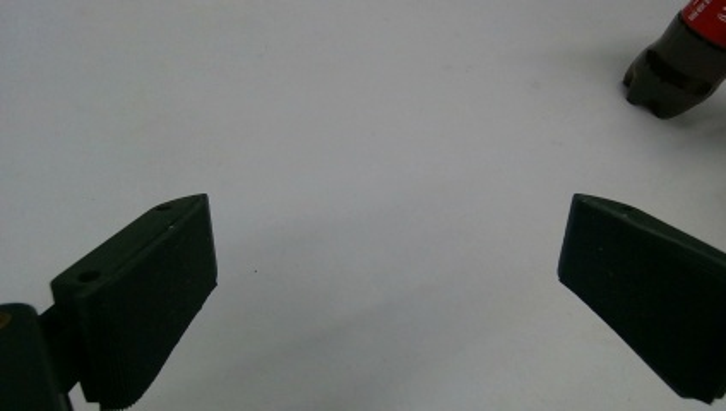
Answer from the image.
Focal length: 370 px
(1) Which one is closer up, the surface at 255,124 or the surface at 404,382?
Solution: The surface at 404,382.
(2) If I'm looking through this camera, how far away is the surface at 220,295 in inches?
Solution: 6.9 in.
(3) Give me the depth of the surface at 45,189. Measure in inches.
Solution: 7.3 in.
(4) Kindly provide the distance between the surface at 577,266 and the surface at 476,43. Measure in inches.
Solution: 11.6 in.
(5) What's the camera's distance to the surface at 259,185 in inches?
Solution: 8.3 in.
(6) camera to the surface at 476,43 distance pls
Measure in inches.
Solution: 13.1 in.
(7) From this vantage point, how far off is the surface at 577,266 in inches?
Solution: 3.6 in.
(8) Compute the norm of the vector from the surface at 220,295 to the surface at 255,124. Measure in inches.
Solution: 4.4 in.
